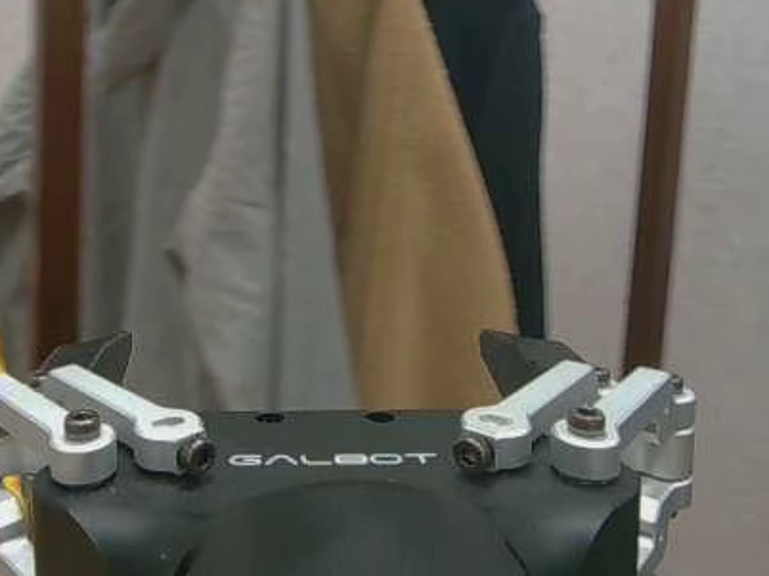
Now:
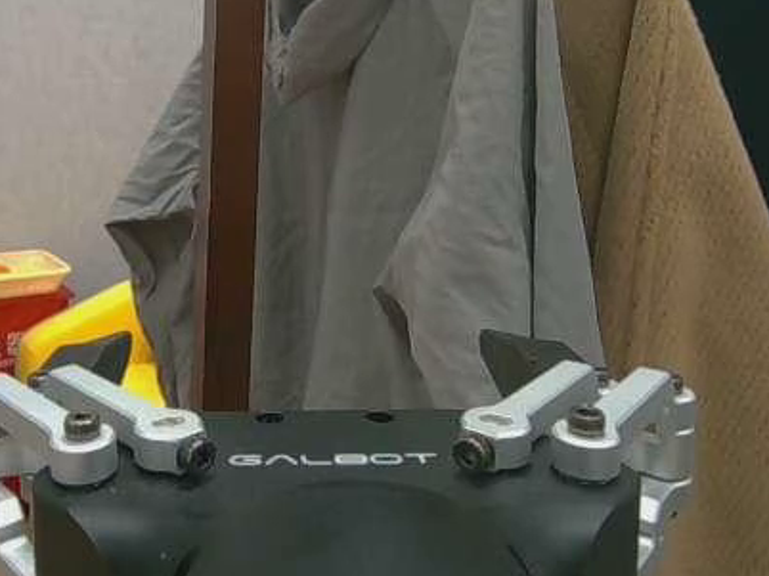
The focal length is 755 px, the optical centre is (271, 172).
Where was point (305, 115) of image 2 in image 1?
[125, 104]
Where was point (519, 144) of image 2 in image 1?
[271, 124]
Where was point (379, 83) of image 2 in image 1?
[178, 75]
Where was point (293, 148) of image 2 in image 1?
[117, 134]
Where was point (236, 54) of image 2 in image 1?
[58, 48]
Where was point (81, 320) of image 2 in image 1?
out of view
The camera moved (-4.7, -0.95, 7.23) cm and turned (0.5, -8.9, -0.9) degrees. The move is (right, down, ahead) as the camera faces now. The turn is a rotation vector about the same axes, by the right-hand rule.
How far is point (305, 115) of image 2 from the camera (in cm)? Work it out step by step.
Same point in image 1: (125, 104)
Lens distortion: small
Without the rotation = (125, 104) rotated by (-0.5, 8.9, 0.9) degrees = (245, 110)
Parallax in x = 245 − 305 = -60 px
Pixels from centre = 245 − 271 = -26 px
Depth = (focal length × move right − pixels from centre × move ahead) / parallax = (755 × (-4.7) − (-26) × 7.23) / (-60) = (-3548.5 − (-187.98)) / (-60) = -3360.52 / (-60) = 56.0 cm
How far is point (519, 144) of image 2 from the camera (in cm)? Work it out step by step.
Same point in image 1: (271, 124)
Lens distortion: small
Without the rotation = (271, 124) rotated by (-0.5, 8.9, 0.9) degrees = (390, 131)
Parallax in x = 390 − 519 = -129 px
Pixels from centre = 390 − 271 = 119 px
Depth = (focal length × move right − pixels from centre × move ahead) / parallax = (755 × (-4.7) − 119 × 7.23) / (-129) = (-3548.5 − 860.37) / (-129) = -4408.87 / (-129) = 34.2 cm
